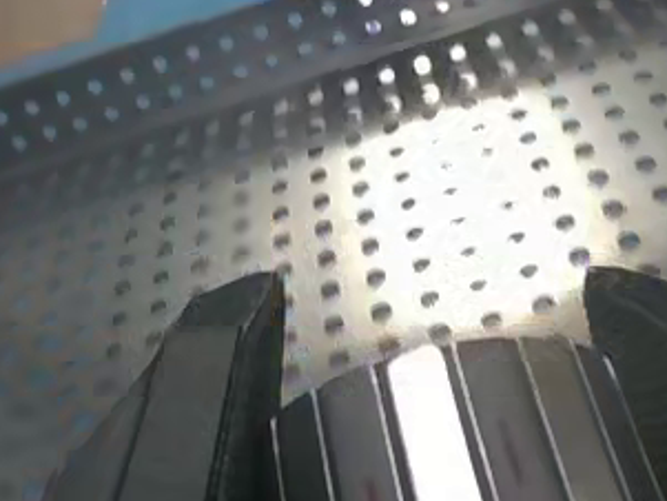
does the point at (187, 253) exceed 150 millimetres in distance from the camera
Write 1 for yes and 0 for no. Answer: 1
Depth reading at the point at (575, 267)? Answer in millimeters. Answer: 246 millimetres.
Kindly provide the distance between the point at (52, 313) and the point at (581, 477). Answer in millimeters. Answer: 267 millimetres.
